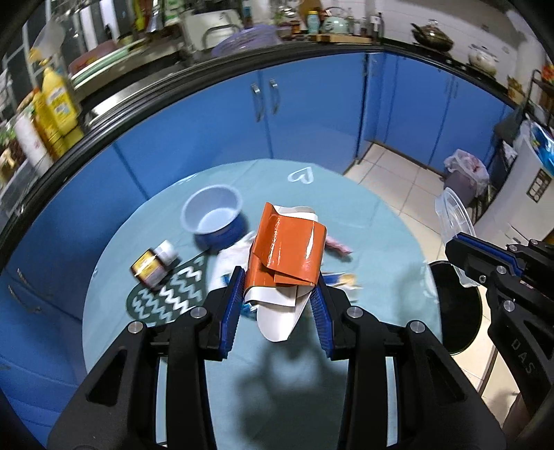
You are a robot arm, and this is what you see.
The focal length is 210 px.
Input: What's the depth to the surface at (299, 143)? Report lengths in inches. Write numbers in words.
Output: twenty-eight inches
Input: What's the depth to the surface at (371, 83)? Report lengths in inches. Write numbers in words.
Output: thirty-five inches
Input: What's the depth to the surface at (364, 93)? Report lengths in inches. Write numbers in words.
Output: thirty-six inches
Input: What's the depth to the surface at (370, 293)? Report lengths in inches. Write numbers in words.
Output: nine inches
